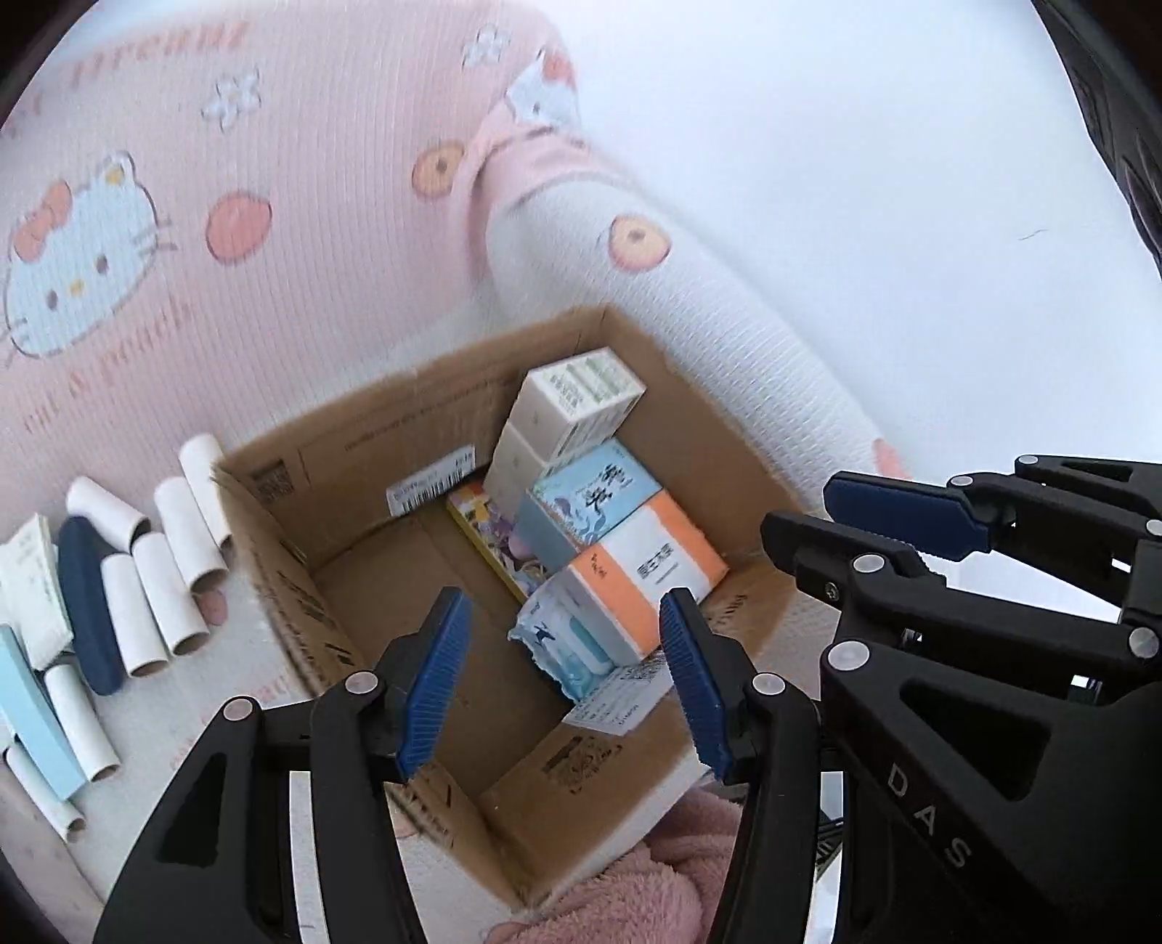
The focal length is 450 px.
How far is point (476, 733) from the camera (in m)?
0.31
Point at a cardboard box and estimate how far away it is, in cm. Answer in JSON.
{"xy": [348, 591], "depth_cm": 33.0}
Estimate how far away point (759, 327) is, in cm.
30.8
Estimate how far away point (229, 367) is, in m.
0.33
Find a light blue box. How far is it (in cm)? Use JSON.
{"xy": [574, 506], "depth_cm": 34.2}
